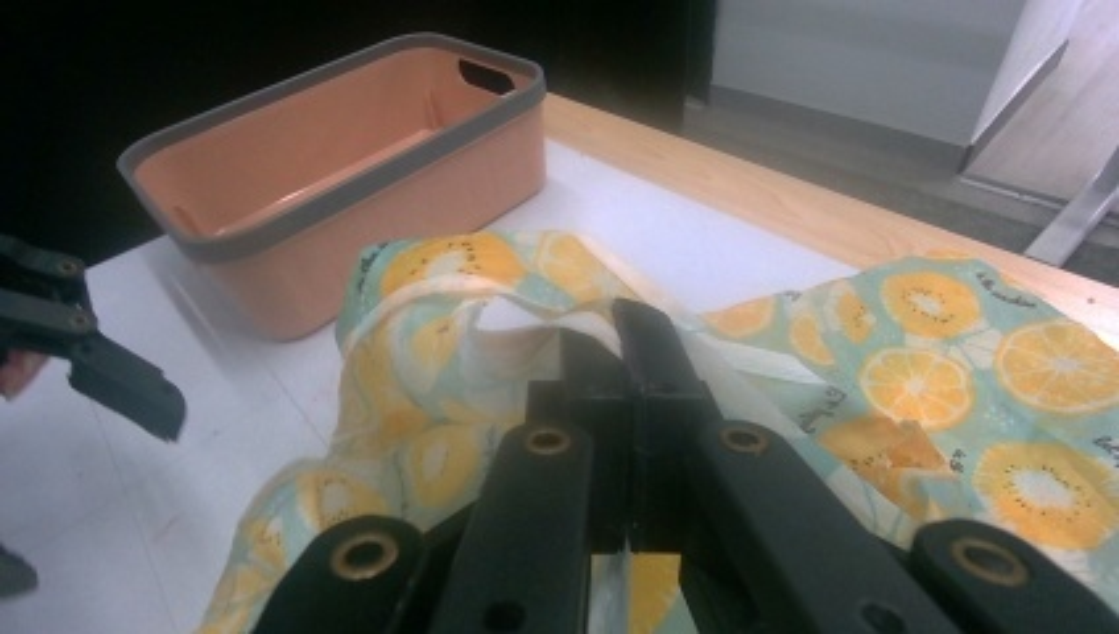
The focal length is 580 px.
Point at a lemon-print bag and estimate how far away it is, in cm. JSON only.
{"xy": [930, 384], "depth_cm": 28.7}
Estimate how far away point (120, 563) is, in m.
0.272
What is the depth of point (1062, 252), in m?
1.167
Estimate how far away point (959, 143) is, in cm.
143.4
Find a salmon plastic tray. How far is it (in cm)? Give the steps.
Pixel: (420, 180)
Edges: (182, 253), (539, 108)
Span in the image = sqrt((539 - 182)^2 + (253 - 108)^2) = 385 px
Real span ≈ 24.0 cm
Depth = focal length * real span / span in the image = 580 * 24.0 / 385 = 36.2 cm
